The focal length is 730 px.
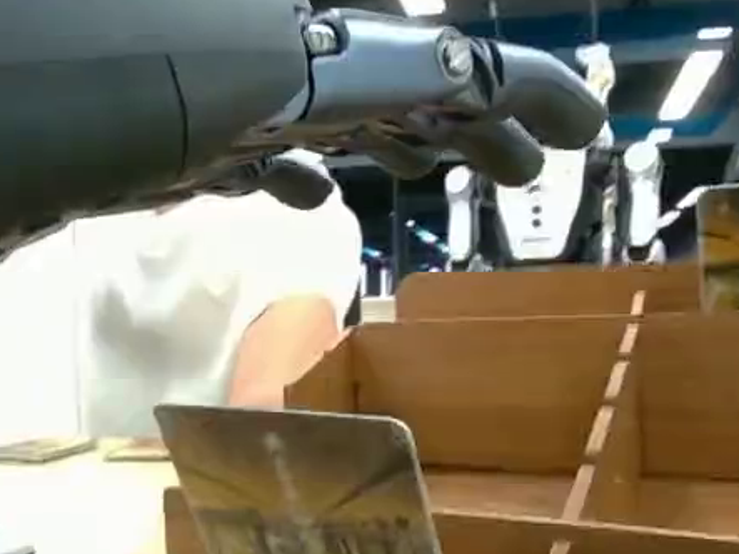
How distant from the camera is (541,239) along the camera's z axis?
2055 mm

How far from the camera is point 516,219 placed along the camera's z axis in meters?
2.09

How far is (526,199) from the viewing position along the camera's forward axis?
2085 mm

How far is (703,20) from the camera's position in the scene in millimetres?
3849

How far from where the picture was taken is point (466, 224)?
228.7 cm

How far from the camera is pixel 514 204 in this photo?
6.880 ft

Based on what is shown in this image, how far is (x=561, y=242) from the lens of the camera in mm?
2029
